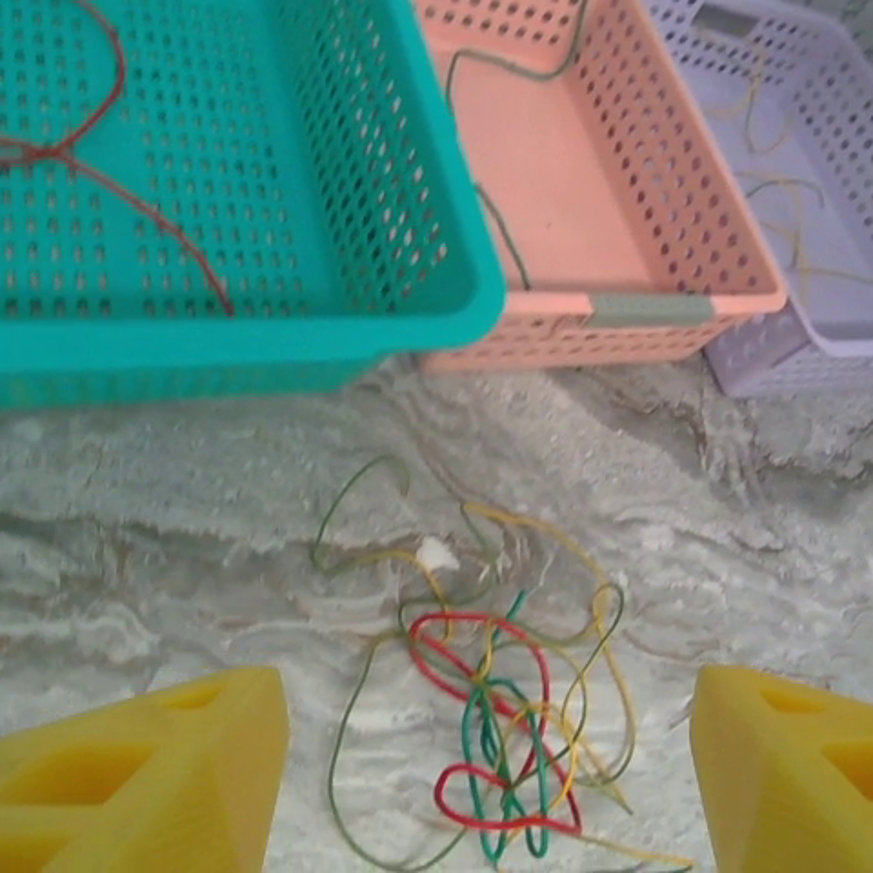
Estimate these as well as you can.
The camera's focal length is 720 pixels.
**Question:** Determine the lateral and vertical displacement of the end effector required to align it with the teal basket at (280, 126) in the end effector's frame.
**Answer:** left: 4.7in / up: 2.3in

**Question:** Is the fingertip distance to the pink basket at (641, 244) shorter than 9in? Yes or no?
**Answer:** no

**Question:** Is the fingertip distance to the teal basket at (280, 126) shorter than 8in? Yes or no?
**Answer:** no

